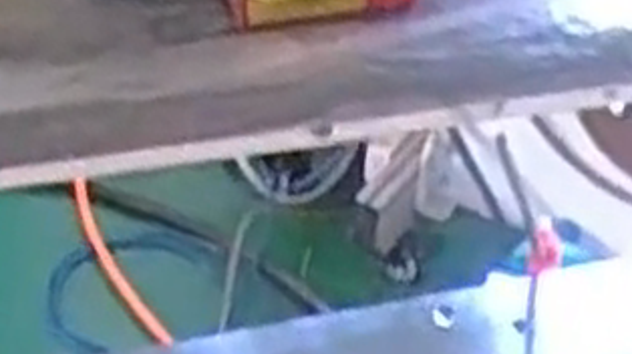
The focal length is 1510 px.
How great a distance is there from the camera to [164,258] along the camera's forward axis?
7.400ft

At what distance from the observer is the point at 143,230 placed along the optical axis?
2.264 meters

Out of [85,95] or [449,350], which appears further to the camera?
[449,350]

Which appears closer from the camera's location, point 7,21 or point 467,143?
point 7,21

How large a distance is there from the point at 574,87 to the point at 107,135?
22.5 cm

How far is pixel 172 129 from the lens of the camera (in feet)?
2.267

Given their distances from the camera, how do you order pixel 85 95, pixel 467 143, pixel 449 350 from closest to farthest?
pixel 85 95 → pixel 449 350 → pixel 467 143

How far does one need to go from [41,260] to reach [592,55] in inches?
64.01

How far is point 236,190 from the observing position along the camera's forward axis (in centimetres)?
228.8

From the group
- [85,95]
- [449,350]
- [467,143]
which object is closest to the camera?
[85,95]

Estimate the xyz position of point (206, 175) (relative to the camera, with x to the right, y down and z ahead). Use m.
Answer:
(-0.163, -0.002, 2.252)

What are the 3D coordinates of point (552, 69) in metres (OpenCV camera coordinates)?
(0.114, -0.052, 0.718)

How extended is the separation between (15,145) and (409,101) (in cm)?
18.4

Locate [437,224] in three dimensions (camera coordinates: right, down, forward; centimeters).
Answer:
(18.3, 7.1, 226.7)

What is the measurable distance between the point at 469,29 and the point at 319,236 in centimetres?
167.0

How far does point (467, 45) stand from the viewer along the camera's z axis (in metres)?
0.714

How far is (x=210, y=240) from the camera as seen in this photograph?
2241 mm

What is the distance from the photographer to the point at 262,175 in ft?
7.634

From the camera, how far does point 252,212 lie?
89.79 inches

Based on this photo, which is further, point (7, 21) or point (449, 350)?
point (449, 350)

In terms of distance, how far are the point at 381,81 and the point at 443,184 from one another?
155.5cm

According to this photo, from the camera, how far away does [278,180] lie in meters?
2.351

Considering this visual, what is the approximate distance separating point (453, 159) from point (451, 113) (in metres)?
1.551
